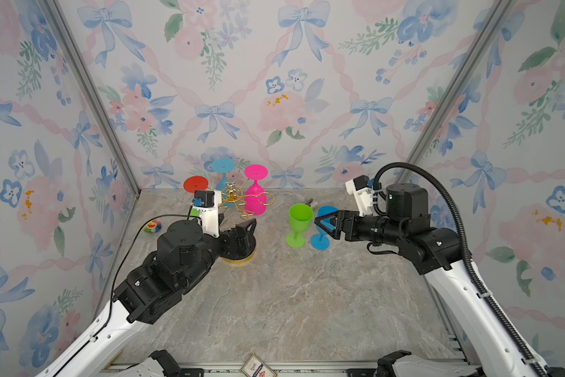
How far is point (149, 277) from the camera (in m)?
0.446
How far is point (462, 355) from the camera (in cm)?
82.7
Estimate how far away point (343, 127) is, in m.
1.031
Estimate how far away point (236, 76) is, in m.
0.897
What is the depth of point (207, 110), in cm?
98.0
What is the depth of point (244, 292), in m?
0.929
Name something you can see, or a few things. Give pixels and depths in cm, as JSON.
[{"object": "teal wine glass", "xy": [223, 166], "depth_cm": 88.1}, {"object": "pink wine glass", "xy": [255, 195], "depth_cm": 80.9}]
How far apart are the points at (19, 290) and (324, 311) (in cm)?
83.3
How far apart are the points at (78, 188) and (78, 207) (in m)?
0.059
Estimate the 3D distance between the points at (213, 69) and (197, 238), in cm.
68.2
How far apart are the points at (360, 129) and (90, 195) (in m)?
1.011
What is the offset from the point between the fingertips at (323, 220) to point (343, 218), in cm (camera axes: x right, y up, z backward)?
1.9, 0.5, 9.5
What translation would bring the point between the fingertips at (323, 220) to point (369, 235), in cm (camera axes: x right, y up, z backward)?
7.0, -3.0, 10.6
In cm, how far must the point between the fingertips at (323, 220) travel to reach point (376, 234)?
14.4
